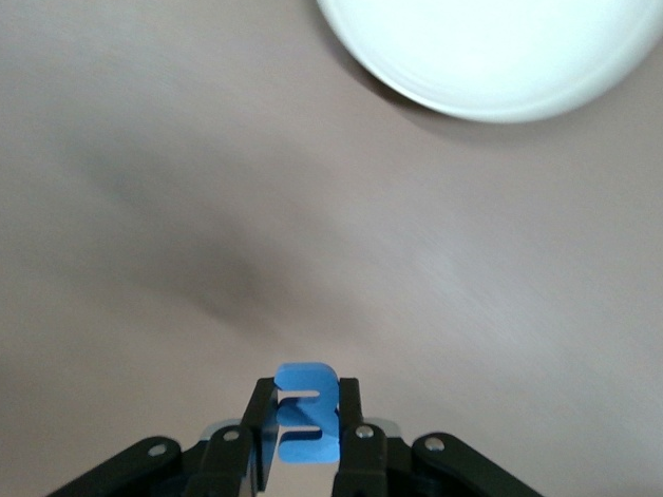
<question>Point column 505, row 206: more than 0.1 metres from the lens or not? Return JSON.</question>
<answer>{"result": true}</answer>
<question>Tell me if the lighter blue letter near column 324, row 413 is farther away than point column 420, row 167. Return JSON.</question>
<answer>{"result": false}</answer>
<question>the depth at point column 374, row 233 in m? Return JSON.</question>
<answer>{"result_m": 0.25}</answer>
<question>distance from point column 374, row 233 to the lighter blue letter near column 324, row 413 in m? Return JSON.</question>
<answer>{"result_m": 0.13}</answer>
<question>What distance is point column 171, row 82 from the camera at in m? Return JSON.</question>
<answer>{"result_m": 0.24}</answer>
